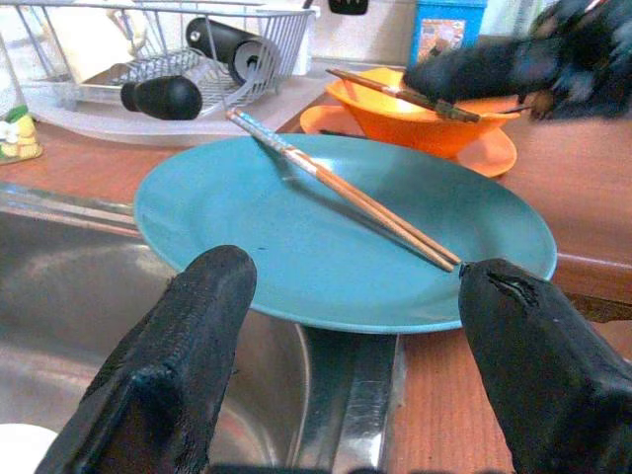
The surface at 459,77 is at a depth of 0.201 m.
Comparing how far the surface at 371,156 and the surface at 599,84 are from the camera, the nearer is the surface at 599,84.
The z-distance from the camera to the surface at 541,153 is 0.427 m.
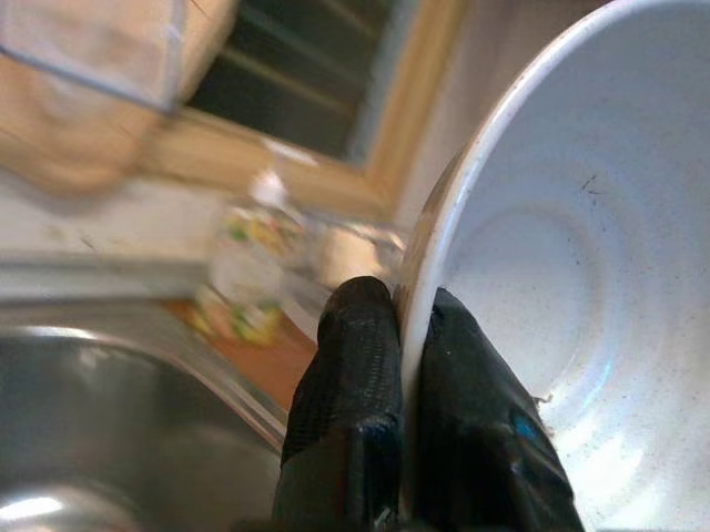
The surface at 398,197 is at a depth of 0.800 m.
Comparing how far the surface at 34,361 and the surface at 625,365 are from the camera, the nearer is the surface at 625,365.
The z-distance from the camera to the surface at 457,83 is 0.796 m.
